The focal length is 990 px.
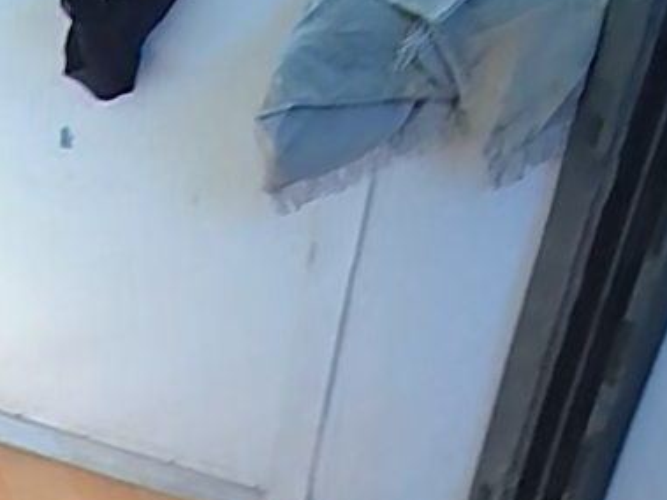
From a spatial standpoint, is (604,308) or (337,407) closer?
(604,308)

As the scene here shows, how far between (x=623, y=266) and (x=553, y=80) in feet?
0.955

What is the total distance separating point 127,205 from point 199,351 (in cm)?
28.6

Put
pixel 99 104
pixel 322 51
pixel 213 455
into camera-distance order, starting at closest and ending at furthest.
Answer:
pixel 322 51 < pixel 99 104 < pixel 213 455

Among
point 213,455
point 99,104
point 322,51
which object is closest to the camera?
point 322,51

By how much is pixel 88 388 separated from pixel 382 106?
817 mm

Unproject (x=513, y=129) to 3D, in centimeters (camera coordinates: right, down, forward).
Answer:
(23.4, -15.7, 130.6)

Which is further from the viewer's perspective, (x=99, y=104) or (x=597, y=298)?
(x=99, y=104)

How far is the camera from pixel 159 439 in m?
1.763

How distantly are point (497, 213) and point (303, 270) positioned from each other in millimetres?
363

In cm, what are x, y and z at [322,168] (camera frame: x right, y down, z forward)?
(-1.5, -11.4, 139.2)

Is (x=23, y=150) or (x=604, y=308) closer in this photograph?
(x=604, y=308)

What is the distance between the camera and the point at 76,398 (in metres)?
1.786

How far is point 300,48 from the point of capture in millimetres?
1298

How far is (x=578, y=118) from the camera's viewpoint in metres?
1.314

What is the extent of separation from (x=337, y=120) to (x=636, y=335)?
1.716 feet

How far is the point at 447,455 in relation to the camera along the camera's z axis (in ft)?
5.365

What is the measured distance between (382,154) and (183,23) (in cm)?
34.9

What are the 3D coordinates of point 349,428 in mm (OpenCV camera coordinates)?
(27, 305, 1681)

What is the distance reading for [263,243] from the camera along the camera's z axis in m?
1.639

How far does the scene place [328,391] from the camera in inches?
66.30

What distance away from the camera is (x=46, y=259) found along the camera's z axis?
1770 millimetres

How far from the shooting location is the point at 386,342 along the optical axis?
1.621m
